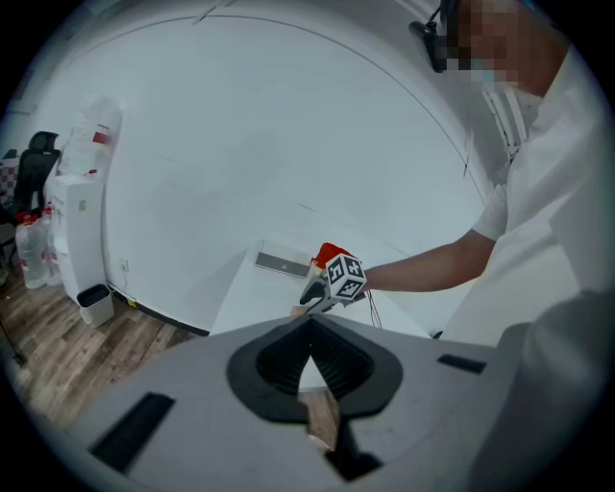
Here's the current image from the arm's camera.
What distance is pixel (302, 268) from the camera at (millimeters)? 618 mm.
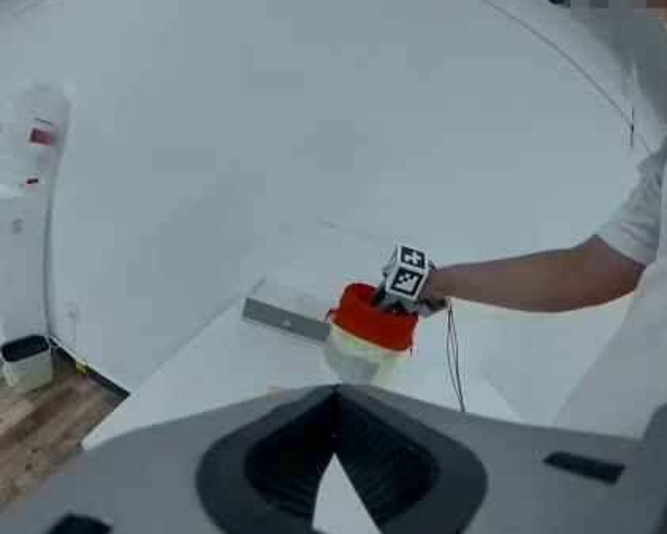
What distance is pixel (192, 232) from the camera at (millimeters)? 713 mm.
